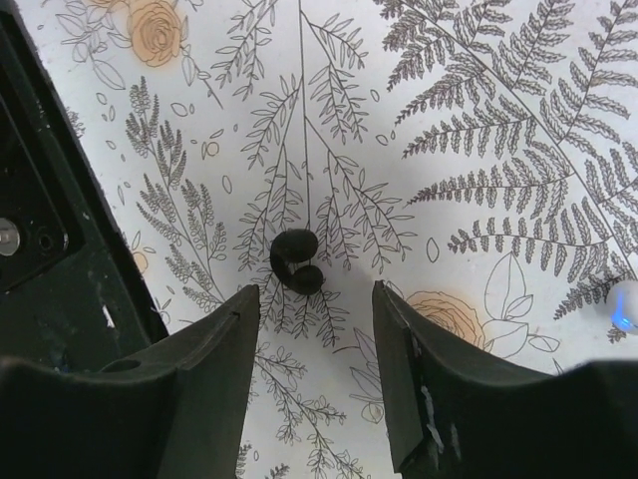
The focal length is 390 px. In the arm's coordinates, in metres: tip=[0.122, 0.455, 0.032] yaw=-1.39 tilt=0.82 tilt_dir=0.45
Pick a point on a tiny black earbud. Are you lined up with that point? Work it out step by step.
Tiny black earbud: pixel (295, 246)
Spot straight below the gripper: (326, 286)
Offset right in the picture ~ -0.011 m
Offset up in the picture ~ 0.017 m
Picture right, in the arm's axes = (cos(yaw), sin(yaw)) = (cos(-1.39), sin(-1.39)) = (0.180, -0.984)
Picture up, in the arm's axes = (-sin(yaw), cos(yaw)) = (0.984, 0.180)
Move = offset right * picture right + offset up * picture up = -0.011 * (0.180, -0.984) + 0.017 * (0.984, 0.180) = (0.015, 0.014) m
Goal = tip + move = (0.122, 0.455) + (0.015, 0.014) = (0.137, 0.469) m
Distance to move = sqrt(0.015**2 + 0.014**2) = 0.021 m
Lined up (within 0.02 m)? 0.021 >= 0.02, so no
